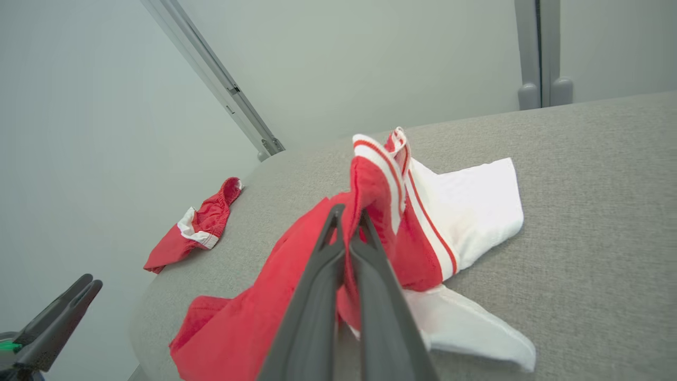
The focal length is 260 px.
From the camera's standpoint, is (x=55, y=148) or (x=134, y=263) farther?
(x=134, y=263)

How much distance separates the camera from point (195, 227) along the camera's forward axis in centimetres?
50.2

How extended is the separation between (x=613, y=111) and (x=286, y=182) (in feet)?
1.53

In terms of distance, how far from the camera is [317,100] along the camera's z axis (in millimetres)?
931

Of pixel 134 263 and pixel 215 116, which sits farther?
pixel 215 116

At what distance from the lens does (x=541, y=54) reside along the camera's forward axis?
0.56 m

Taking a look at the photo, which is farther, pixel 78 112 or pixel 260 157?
pixel 260 157

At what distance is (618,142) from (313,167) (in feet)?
1.33

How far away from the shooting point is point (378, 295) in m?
0.07

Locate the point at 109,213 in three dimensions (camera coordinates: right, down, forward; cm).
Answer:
(-64.3, 6.8, 71.7)

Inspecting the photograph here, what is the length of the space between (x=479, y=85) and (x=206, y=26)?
0.92 meters

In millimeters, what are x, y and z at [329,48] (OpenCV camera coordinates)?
(-26, -414, 765)

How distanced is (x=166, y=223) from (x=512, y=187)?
930 mm

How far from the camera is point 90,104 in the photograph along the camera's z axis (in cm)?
68.3

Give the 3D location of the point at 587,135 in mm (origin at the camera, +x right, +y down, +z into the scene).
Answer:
(262, -57, 265)

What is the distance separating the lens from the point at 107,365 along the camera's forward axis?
2.274 feet

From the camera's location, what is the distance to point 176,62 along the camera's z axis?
33.67 inches

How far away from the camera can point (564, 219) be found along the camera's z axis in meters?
0.21

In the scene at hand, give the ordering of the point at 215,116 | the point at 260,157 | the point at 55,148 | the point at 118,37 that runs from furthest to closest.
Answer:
1. the point at 260,157
2. the point at 215,116
3. the point at 118,37
4. the point at 55,148

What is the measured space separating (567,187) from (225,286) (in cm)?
41.5

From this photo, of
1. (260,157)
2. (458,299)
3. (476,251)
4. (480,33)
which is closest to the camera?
(458,299)

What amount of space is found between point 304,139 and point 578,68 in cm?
87.2

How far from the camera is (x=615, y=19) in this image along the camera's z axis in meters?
0.45
